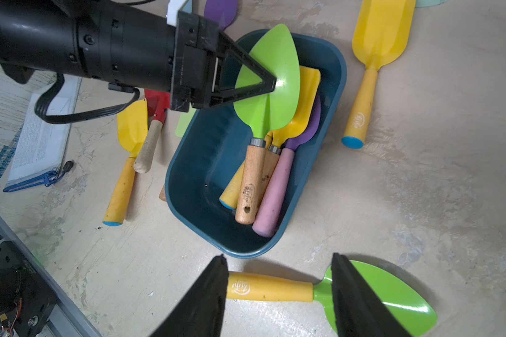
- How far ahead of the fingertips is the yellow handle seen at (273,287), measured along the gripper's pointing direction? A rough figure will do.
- 8 centimetres in the pointing direction.
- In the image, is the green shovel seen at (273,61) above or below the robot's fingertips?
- The green shovel seen at (273,61) appears above the robot's fingertips in the image.
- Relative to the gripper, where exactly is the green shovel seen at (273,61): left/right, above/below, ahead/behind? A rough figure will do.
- Shift 1 centimetre left, 7 centimetres up and 18 centimetres forward.
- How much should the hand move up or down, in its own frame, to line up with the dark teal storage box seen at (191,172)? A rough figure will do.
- The up/down offset of the dark teal storage box seen at (191,172) from the tool axis, in the end effector's frame, is 6 centimetres down.
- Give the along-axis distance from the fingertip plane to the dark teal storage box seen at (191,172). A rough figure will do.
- About 18 centimetres along the axis.
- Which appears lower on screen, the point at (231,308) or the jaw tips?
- In the photo, the point at (231,308) appears lower than the jaw tips.
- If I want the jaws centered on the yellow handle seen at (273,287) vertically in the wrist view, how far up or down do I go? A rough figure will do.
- 14 centimetres down relative to the gripper axis.
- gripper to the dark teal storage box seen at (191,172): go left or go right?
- Going by the photo, left.
